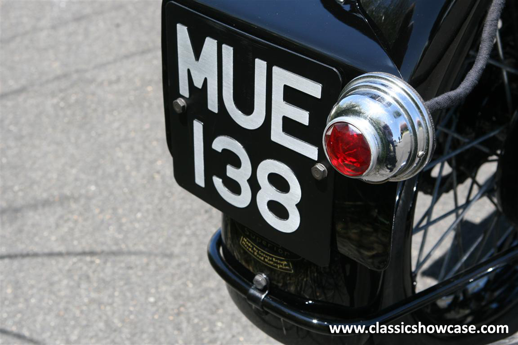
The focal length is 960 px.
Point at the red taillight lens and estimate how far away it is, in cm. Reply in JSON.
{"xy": [347, 149], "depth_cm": 68.6}
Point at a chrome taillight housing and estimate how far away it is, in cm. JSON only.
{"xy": [379, 130], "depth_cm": 66.6}
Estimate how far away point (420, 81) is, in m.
0.722
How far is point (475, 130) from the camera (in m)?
1.006
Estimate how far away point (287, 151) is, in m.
0.766
